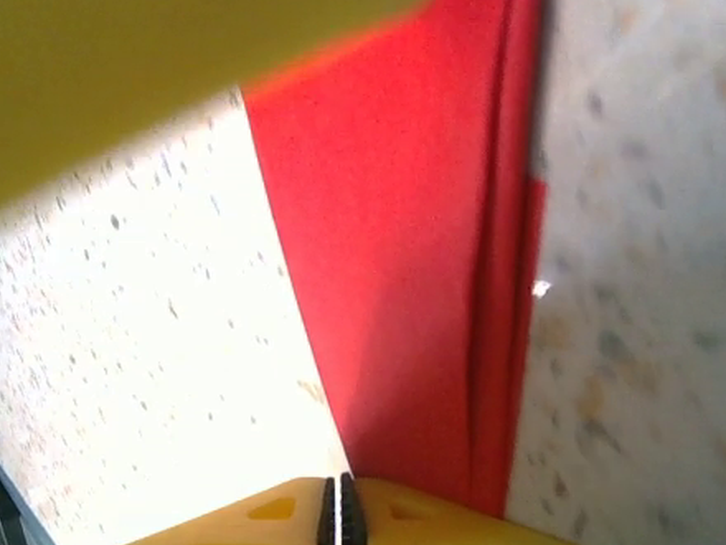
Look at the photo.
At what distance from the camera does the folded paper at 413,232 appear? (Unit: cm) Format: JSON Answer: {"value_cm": 7.1}
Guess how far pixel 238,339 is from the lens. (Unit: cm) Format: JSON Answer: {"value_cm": 11.0}
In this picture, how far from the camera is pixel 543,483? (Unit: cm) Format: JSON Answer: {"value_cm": 7.1}
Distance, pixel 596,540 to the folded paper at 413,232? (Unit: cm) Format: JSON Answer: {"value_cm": 3.7}
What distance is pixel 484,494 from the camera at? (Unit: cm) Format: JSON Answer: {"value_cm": 7.6}
